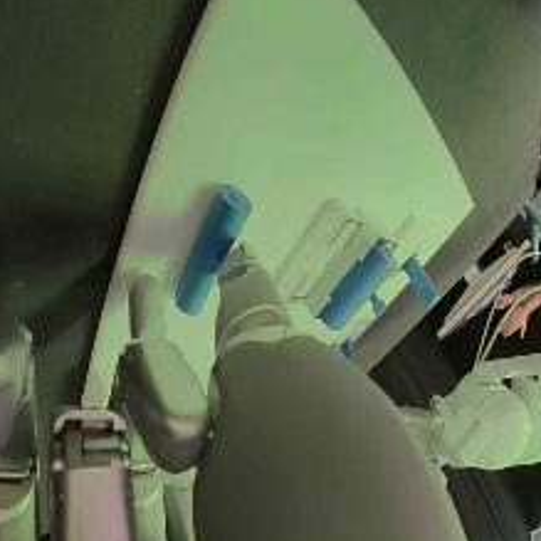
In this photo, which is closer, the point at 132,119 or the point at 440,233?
the point at 132,119

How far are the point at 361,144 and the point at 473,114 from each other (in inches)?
5.08

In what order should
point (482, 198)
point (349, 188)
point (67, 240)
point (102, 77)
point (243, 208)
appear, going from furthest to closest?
1. point (482, 198)
2. point (349, 188)
3. point (243, 208)
4. point (67, 240)
5. point (102, 77)

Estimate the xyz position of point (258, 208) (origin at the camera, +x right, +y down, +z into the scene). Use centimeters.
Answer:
(-0.5, -2.3, 15.7)

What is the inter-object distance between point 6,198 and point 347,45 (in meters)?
0.130

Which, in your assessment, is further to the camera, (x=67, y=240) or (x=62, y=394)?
(x=62, y=394)

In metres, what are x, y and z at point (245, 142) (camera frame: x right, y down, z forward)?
(-0.009, -0.040, 0.128)

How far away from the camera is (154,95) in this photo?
0.098 m

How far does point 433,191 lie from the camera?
0.271m

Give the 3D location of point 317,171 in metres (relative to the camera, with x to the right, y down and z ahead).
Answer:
(0.023, -0.040, 0.167)

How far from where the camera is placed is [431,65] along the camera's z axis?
0.166 m

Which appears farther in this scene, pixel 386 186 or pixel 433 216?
pixel 433 216

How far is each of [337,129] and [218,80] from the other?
0.069 metres

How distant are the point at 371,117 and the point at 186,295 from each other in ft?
0.377

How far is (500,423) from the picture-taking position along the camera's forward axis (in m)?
0.339

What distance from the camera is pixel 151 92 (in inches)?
3.81

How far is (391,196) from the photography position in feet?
0.757

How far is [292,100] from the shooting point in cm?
12.9

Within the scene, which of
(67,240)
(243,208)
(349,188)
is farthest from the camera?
(349,188)

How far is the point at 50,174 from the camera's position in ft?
0.291

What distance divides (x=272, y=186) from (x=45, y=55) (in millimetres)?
102

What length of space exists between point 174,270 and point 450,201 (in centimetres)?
28.4

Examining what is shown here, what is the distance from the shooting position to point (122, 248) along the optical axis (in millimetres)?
121
